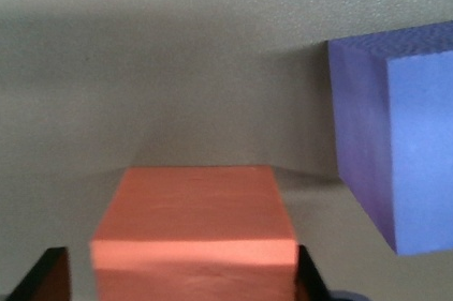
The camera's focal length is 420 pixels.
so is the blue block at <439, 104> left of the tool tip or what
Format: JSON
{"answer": false}
